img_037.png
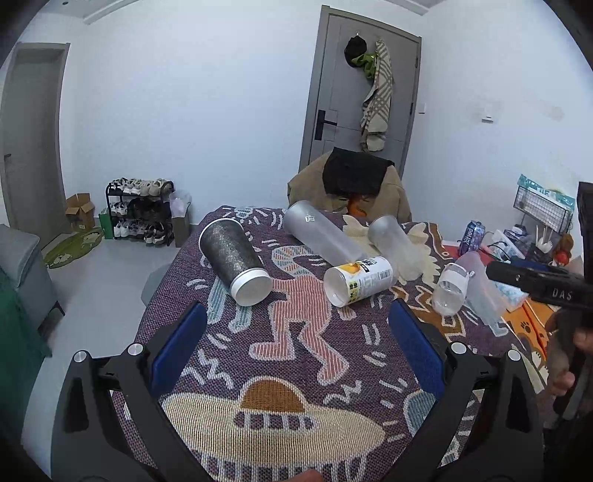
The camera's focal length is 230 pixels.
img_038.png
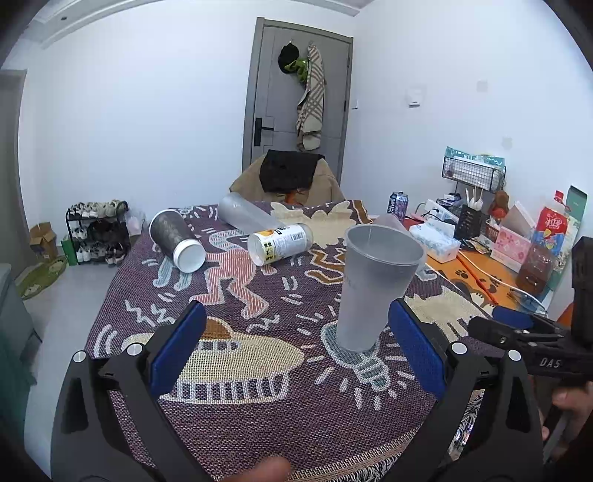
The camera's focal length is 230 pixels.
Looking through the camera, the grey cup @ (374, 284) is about 20 centimetres away.
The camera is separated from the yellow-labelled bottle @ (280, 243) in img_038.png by 42 centimetres.
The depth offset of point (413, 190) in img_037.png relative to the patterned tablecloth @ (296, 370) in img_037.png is 140 centimetres.
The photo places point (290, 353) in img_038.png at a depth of 26 centimetres.
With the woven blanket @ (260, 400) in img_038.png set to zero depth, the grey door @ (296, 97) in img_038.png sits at 145 centimetres.
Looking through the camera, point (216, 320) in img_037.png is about 29 centimetres away.
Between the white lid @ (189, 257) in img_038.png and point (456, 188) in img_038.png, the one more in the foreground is the white lid @ (189, 257) in img_038.png.
